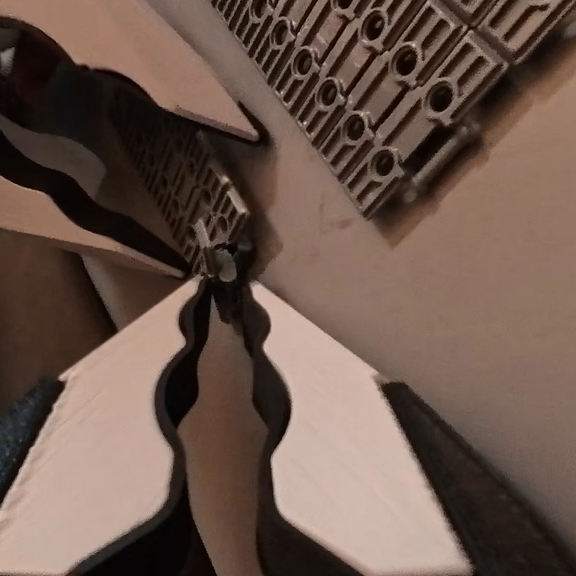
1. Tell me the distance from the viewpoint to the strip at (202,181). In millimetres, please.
About 161mm.
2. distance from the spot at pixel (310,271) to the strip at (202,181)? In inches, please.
They're about 2in apart.
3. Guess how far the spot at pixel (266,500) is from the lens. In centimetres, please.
It's 7cm away.
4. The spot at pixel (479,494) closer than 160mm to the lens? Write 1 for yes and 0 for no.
1
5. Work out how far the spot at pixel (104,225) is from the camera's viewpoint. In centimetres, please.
About 16cm.
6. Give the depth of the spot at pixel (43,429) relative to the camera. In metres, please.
Looks like 0.08m.
